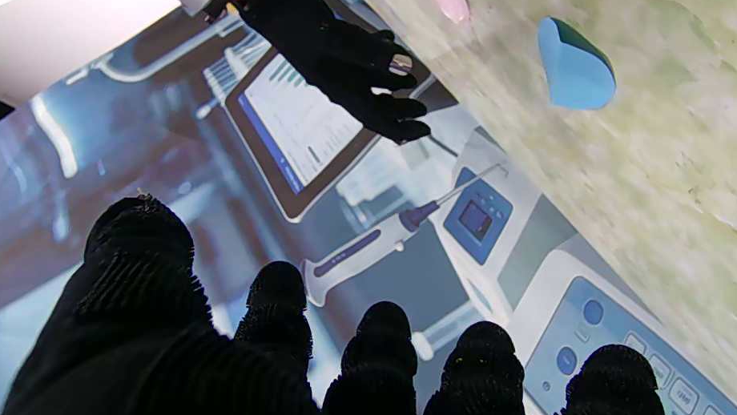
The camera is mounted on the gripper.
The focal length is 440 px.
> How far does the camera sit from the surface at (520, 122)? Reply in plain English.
By my estimate, the surface at (520, 122) is 0.494 m from the camera.
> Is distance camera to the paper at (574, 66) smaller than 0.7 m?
Yes
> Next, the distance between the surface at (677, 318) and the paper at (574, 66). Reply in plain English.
Between the surface at (677, 318) and the paper at (574, 66), the distance is 0.323 m.
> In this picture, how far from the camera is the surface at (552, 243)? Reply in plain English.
The distance between the lens and the surface at (552, 243) is 0.615 m.
